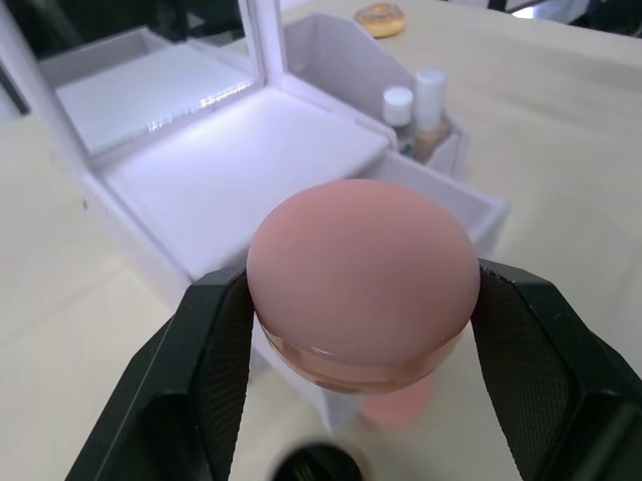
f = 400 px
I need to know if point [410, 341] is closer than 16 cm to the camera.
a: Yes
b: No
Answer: a
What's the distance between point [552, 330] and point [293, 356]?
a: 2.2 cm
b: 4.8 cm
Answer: b
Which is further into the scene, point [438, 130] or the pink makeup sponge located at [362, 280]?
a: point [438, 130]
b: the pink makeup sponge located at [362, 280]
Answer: a
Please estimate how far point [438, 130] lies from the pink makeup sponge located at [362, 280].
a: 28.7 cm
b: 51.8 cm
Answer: a
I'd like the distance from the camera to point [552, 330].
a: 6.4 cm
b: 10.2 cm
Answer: a
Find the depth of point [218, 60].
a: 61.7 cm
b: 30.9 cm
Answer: b
